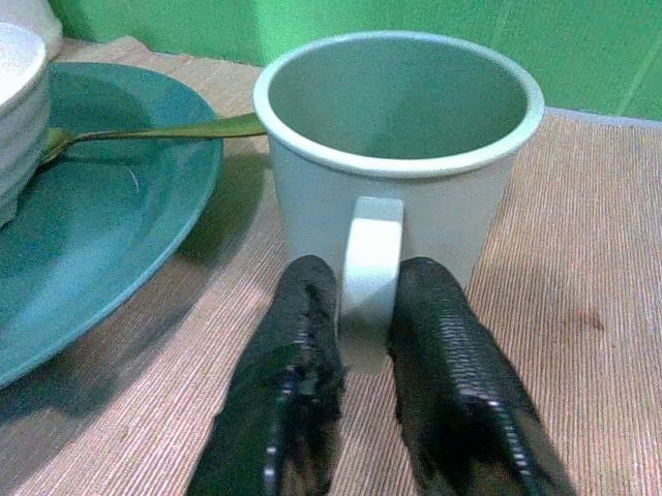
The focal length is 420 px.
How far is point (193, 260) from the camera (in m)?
0.176
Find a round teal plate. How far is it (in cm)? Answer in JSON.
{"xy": [99, 219], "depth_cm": 19.2}
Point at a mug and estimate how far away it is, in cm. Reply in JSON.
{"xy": [398, 129], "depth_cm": 16.7}
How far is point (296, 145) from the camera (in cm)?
10.2
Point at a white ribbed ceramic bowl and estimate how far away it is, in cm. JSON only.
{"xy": [24, 82], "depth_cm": 15.2}
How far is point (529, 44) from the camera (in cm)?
23.7
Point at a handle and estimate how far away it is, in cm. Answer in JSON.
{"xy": [370, 268], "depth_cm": 8.5}
